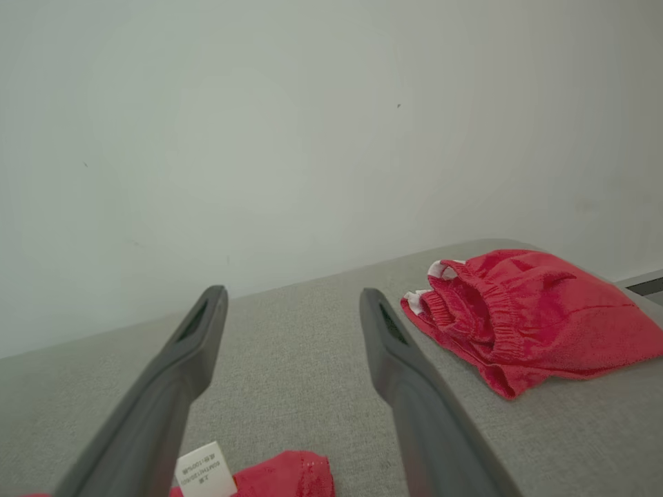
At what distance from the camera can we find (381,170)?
634mm

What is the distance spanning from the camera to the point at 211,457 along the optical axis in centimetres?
18.0

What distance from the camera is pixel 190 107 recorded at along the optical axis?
55.7 centimetres

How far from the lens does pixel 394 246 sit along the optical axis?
0.69 meters

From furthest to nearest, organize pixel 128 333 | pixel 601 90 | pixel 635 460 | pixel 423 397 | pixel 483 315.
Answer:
pixel 601 90
pixel 128 333
pixel 483 315
pixel 635 460
pixel 423 397

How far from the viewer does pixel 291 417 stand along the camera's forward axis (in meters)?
0.26

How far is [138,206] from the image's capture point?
60.1cm

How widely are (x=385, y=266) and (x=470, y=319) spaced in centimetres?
20.2

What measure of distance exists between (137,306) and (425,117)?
0.67 metres

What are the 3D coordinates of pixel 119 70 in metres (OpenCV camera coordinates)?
(-0.350, -0.297, 0.523)

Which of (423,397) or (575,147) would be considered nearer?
(423,397)

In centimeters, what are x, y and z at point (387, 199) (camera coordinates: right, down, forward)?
(10.3, -9.2, 65.4)

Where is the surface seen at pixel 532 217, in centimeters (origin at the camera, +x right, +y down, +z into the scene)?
(39.1, -6.1, 70.4)

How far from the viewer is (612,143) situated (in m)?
0.67

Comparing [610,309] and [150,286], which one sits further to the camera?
[150,286]

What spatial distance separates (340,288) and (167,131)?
1.351 feet

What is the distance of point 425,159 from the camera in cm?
63.8

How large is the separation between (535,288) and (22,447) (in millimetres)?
457

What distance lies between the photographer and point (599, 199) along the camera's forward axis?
70.8 centimetres

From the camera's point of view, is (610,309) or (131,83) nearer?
(610,309)

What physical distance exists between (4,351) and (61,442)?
63.4 cm

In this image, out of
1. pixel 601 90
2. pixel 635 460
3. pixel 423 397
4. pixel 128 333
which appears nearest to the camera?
pixel 423 397

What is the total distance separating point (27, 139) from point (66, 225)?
0.16 m
